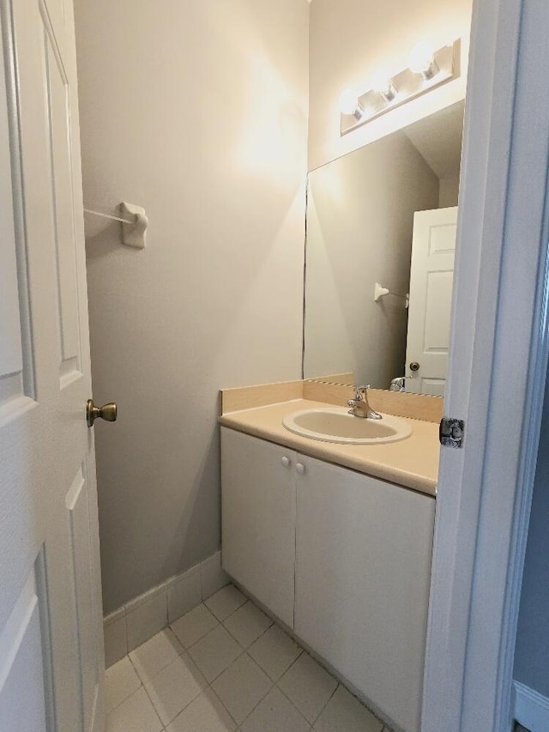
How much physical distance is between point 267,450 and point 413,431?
0.52m

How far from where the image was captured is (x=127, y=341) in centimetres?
102

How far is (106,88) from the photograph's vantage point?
0.92 meters

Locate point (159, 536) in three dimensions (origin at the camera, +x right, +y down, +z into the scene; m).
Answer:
(-0.43, 0.63, 1.15)

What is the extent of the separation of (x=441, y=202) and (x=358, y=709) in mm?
1719

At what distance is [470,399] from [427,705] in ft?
2.19

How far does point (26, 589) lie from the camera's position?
357mm

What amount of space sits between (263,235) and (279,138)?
44cm

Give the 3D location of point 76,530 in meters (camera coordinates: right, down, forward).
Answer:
(-0.38, 0.31, 0.59)

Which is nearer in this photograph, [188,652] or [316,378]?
[188,652]

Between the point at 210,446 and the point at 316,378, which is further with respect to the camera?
the point at 316,378

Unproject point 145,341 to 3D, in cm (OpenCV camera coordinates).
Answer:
(-44, -8, 106)

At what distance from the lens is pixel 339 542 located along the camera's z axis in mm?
896

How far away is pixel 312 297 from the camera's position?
1604mm

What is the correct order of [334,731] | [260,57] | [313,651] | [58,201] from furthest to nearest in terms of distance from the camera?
[260,57]
[313,651]
[334,731]
[58,201]

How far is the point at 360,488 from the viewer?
833 millimetres

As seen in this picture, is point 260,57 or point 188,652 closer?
point 188,652

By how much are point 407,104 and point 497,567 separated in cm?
151

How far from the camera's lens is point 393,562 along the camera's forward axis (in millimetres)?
782

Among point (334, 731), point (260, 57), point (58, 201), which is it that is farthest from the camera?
point (260, 57)

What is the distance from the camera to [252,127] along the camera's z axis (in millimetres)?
1297

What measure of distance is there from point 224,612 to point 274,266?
1.49 meters

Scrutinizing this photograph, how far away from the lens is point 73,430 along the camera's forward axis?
577 millimetres
